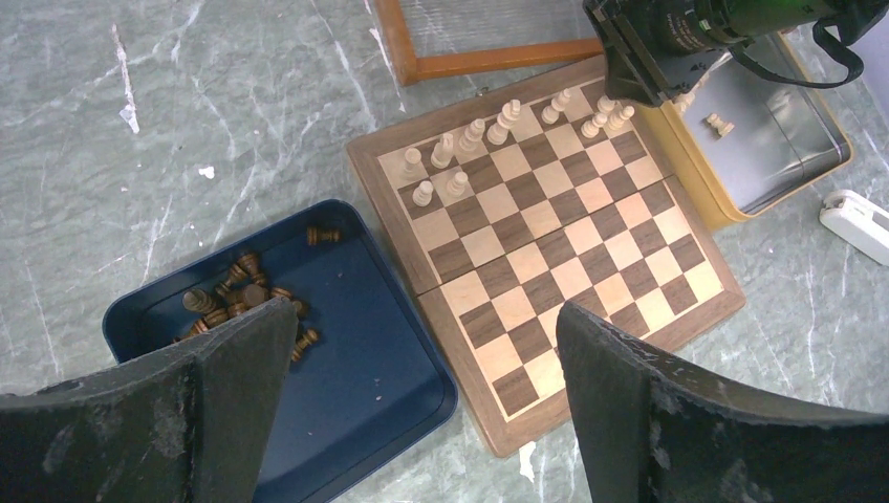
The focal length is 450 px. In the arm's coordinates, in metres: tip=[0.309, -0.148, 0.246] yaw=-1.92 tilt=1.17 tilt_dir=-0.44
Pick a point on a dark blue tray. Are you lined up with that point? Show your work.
Dark blue tray: at (368, 397)
Spot straight below the gripper: (374, 349)
Gap right in the image ~ -0.003 m
Gap up in the image ~ -0.038 m
Image right, in the arm's axes = (cos(yaw), sin(yaw)) = (cos(-1.92), sin(-1.92)) = (-0.342, -0.940)
Image up, in the arm's axes = (-sin(yaw), cos(yaw)) = (0.940, -0.342)
Move = gap right * image right + gap up * image up = -0.003 * (-0.342, -0.940) + (-0.038) * (0.940, -0.342) = (-0.035, 0.016) m
Goal = tip + move = (0.309, -0.148) + (-0.035, 0.016) = (0.274, -0.132) m
Length of the move = sqrt((-0.035)**2 + 0.016**2) = 0.038 m
Lined up (within 0.02 m)? 0.038 >= 0.02, so no
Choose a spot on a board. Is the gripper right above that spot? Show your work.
Board: at (569, 225)
Spot straight below the gripper: (374, 349)
Gap right in the image ~ 0.168 m
Gap up in the image ~ 0.112 m
Image right, in the arm's axes = (cos(yaw), sin(yaw)) = (cos(-1.92), sin(-1.92)) = (-0.342, -0.940)
Image up, in the arm's axes = (-sin(yaw), cos(yaw)) = (0.940, -0.342)
Move = gap right * image right + gap up * image up = 0.168 * (-0.342, -0.940) + 0.112 * (0.940, -0.342) = (0.048, -0.196) m
Goal = tip + move = (0.309, -0.148) + (0.048, -0.196) = (0.357, -0.344) m
Length of the move = sqrt(0.048**2 + (-0.196)**2) = 0.202 m
Lined up (within 0.02 m)? 0.202 >= 0.02, so no
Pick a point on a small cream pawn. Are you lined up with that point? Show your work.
Small cream pawn: at (557, 105)
Spot straight below the gripper: (374, 349)
Gap right in the image ~ 0.149 m
Gap up in the image ~ 0.218 m
Image right, in the arm's axes = (cos(yaw), sin(yaw)) = (cos(-1.92), sin(-1.92)) = (-0.342, -0.940)
Image up, in the arm's axes = (-sin(yaw), cos(yaw)) = (0.940, -0.342)
Move = gap right * image right + gap up * image up = 0.149 * (-0.342, -0.940) + 0.218 * (0.940, -0.342) = (0.154, -0.215) m
Goal = tip + move = (0.309, -0.148) + (0.154, -0.215) = (0.463, -0.363) m
Length of the move = sqrt(0.154**2 + (-0.215)**2) = 0.264 m
Lined up (within 0.02 m)? 0.264 >= 0.02, so no
